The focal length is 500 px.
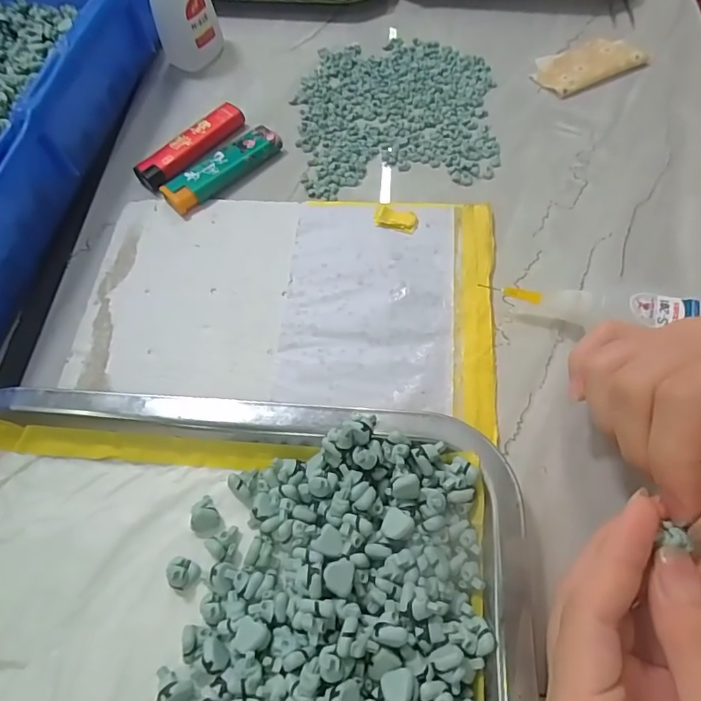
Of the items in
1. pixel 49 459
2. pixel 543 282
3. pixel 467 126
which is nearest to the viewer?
pixel 49 459

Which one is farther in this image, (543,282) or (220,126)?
(220,126)

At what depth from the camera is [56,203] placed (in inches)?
11.55

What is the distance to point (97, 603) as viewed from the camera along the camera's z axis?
20.8 centimetres

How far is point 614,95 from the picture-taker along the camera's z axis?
1.103 feet

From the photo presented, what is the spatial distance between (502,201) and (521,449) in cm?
14.9

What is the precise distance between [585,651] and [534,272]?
18.4 centimetres

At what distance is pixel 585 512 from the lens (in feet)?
0.721

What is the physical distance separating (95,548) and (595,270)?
281 mm

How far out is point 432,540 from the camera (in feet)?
0.647

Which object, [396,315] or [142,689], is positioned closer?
[142,689]

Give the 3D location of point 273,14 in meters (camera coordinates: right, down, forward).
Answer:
(-0.061, -0.263, 0.394)

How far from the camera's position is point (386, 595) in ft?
0.615

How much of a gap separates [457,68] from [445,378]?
237 millimetres

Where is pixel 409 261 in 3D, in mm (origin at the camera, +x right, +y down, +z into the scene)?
(32, -49, 276)

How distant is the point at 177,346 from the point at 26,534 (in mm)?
107

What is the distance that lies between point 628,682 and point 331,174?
0.925 feet

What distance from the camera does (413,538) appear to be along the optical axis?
0.197 meters

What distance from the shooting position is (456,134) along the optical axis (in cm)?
32.2

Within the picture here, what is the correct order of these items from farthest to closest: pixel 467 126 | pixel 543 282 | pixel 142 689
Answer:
pixel 467 126 > pixel 543 282 > pixel 142 689

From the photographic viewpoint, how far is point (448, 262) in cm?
27.4

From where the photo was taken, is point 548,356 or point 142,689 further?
point 548,356

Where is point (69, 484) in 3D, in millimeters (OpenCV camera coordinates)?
(-130, 62, 234)
